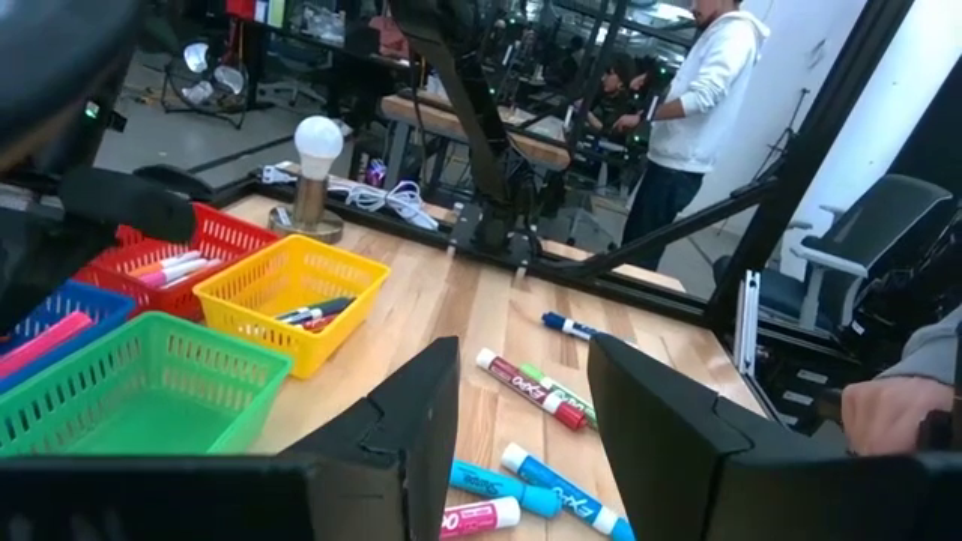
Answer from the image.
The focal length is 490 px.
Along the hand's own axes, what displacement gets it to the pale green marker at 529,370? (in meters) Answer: 0.034 m right / 0.201 m down / 0.331 m forward
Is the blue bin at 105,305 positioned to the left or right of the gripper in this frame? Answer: left
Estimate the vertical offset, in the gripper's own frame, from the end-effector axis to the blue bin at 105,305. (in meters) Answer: 0.083 m down
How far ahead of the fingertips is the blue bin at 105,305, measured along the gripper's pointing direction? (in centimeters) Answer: 21.9 cm
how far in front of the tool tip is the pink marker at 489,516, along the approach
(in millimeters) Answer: 151 mm
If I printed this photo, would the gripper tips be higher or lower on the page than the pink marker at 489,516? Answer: higher
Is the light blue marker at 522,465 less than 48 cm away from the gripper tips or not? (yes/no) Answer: yes
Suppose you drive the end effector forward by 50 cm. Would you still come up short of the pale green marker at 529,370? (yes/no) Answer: no
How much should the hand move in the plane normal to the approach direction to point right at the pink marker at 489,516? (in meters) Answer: 0.007 m left / 0.204 m down
